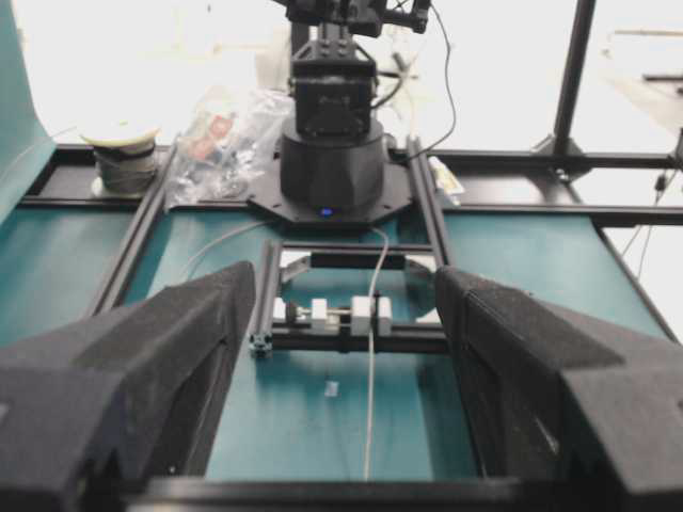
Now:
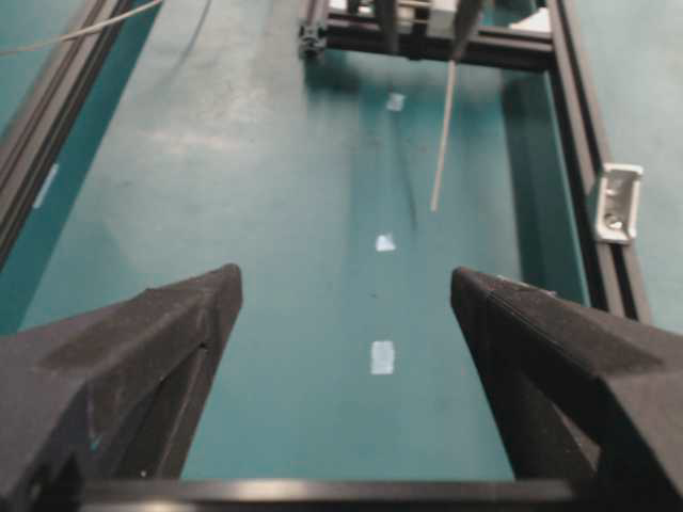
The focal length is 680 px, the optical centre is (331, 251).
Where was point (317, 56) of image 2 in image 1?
[266, 354]
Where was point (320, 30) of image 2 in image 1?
[267, 337]
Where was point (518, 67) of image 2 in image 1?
[427, 352]
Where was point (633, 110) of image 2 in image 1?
hidden
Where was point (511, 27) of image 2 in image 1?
[417, 320]
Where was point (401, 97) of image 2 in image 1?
[336, 384]
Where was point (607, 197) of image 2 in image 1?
hidden
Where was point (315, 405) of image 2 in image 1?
out of view
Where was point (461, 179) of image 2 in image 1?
[388, 453]
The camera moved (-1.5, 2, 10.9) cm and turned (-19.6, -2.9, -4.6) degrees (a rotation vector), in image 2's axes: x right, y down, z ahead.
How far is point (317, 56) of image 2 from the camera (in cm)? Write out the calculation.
Match in image 1: (266, 354)
Lens distortion: small
Without the rotation = (266, 354) rotated by (19.6, 2.9, 4.6) degrees = (302, 115)
Parallax in y = 115 − 56 = 59 px
Pixels from centre = 115 − 251 = -136 px
Depth = (focal length × move down − pixels from centre × move ahead) / parallax = (680 × 2 − (-136) × 10.9) / 59 = (1360 − (-1482.4)) / 59 = 2842.4 / 59 = 48.2 cm
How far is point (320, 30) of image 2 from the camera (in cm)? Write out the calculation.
Match in image 1: (267, 337)
Lens distortion: small
Without the rotation = (267, 337) rotated by (19.6, 2.9, 4.6) degrees = (304, 98)
Parallax in y = 98 − 30 = 68 px
Pixels from centre = 98 − 251 = -153 px
Depth = (focal length × move down − pixels from centre × move ahead) / parallax = (680 × 2 − (-153) × 10.9) / 68 = (1360 − (-1667.7)) / 68 = 3027.7 / 68 = 44.5 cm
